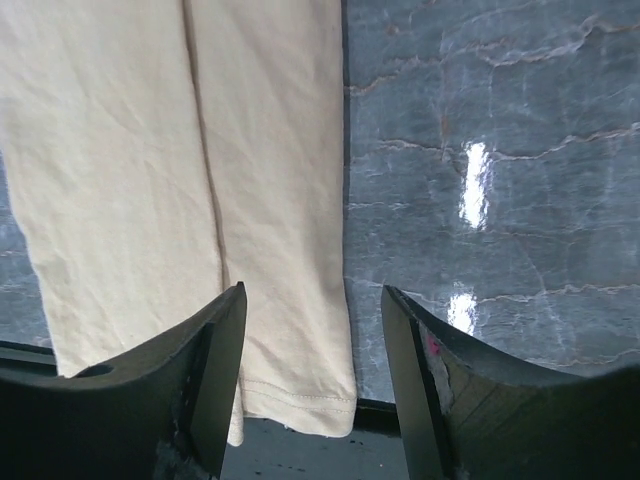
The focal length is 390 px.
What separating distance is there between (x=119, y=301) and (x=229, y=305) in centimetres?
15.8

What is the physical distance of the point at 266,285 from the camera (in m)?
0.217

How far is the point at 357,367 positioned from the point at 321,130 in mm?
130

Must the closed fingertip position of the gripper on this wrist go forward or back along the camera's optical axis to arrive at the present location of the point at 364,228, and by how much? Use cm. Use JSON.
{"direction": "forward", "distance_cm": 4.6}

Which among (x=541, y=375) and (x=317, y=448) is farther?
(x=317, y=448)

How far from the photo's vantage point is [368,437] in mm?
229

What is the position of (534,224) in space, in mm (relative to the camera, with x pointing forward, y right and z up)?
(175, 98, 7)

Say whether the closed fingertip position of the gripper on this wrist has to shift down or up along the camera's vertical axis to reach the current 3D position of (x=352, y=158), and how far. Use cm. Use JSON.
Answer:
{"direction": "up", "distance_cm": 6.0}

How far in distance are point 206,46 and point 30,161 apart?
0.136 m

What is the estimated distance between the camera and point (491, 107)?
0.166 metres

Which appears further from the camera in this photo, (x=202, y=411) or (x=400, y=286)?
(x=400, y=286)

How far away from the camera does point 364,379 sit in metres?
0.219

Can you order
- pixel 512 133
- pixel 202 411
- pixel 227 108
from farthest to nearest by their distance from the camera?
pixel 227 108, pixel 512 133, pixel 202 411

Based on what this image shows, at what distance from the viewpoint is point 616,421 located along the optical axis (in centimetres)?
3.8

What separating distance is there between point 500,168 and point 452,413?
0.428ft

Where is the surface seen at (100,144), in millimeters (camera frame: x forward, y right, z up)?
(217, -122, 54)

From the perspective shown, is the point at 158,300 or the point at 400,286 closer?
the point at 400,286

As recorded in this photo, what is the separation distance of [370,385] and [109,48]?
225mm

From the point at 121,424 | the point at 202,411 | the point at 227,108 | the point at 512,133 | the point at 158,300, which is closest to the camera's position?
the point at 121,424

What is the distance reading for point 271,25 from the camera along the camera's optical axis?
0.173 m

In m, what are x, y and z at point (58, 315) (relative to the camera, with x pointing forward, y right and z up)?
(0.250, -0.168, -0.048)

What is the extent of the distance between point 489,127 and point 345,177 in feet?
0.221

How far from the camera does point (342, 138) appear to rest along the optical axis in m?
0.185

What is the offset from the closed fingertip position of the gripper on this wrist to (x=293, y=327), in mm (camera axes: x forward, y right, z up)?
(71, -12, -28)

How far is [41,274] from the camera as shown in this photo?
24.6cm

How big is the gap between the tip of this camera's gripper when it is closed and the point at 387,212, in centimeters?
6.4

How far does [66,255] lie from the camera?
0.242 meters
